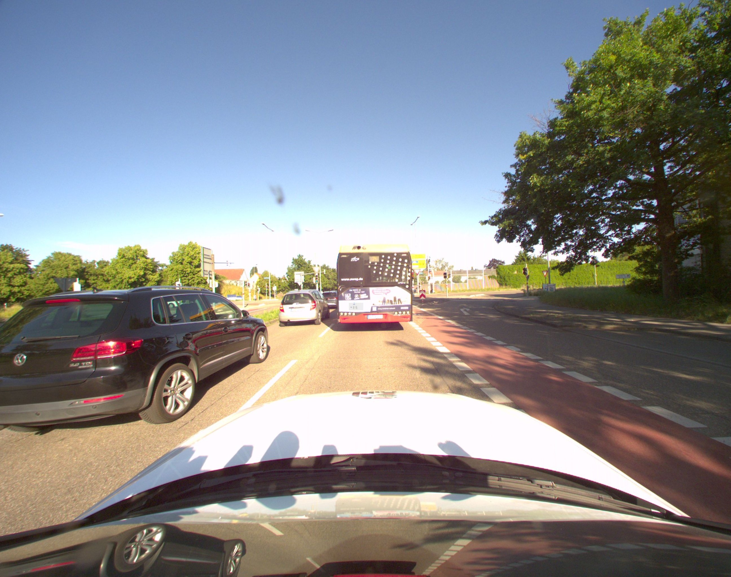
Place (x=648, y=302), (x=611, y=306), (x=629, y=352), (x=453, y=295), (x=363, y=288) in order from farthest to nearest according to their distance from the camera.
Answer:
(x=453, y=295) → (x=611, y=306) → (x=648, y=302) → (x=363, y=288) → (x=629, y=352)

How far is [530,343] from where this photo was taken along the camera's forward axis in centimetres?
725

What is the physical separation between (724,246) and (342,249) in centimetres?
2215

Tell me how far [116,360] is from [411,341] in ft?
20.7

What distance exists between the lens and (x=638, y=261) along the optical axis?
16.4 metres

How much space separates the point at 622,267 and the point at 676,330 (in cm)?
8022

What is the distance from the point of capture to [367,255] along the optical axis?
9.15 m

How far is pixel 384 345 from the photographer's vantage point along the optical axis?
7329 mm

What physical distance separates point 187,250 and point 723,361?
6729 cm

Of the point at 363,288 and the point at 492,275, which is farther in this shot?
the point at 492,275

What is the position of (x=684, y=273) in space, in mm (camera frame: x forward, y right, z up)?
(11959, 13734, 575)

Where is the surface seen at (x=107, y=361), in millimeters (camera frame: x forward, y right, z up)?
(2790, -2689, -756)

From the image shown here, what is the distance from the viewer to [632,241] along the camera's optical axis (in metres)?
15.6

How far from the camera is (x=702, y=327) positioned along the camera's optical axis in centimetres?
787

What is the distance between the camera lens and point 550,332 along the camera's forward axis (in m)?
8.88

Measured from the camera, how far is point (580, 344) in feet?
23.1

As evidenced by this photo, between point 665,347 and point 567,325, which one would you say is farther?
point 567,325

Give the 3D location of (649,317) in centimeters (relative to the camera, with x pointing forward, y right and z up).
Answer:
(1018, 1037, -111)

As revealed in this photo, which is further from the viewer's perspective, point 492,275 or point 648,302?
point 492,275

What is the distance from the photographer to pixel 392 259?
9188 millimetres

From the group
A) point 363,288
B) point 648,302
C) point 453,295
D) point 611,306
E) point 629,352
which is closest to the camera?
point 629,352

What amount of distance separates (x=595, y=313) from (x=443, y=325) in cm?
722

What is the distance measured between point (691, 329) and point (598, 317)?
2.98 meters
